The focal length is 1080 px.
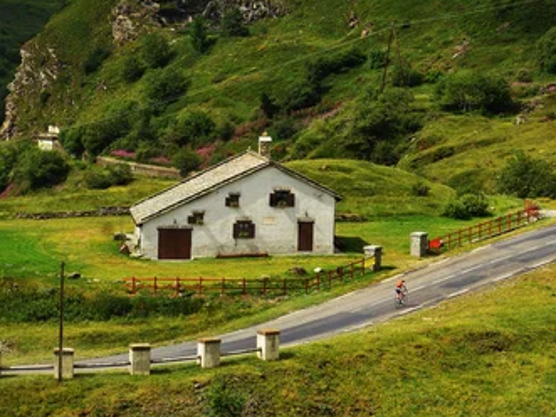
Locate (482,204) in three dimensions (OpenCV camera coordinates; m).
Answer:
(14.53, -0.29, 76.14)

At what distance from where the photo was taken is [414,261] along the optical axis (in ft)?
203

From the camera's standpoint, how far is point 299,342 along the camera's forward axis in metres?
45.6

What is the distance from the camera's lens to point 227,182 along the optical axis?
65.4m

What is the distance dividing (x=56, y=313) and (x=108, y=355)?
8.34 m

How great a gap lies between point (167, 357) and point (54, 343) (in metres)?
7.21

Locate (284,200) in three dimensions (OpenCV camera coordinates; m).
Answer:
(0.42, -0.47, 66.58)

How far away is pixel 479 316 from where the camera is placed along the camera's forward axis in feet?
153

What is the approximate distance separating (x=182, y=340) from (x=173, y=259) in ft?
53.7

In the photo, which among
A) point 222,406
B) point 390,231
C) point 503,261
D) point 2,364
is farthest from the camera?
point 390,231

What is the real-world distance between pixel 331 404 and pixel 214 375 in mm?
4407

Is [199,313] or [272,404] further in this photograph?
[199,313]

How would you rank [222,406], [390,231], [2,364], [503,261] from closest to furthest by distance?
[222,406] → [2,364] → [503,261] → [390,231]

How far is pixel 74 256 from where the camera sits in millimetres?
64632

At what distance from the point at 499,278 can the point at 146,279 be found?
1836 centimetres

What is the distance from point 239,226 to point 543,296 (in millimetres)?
21961

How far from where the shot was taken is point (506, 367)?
41.6m

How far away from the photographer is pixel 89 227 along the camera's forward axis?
75686 millimetres

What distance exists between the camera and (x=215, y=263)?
211ft

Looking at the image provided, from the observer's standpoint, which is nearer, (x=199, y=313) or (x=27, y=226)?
(x=199, y=313)

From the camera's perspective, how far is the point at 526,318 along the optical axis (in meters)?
45.9

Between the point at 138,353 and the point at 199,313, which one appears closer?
the point at 138,353

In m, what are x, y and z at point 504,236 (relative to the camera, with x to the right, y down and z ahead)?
(13.91, 1.70, 65.89)
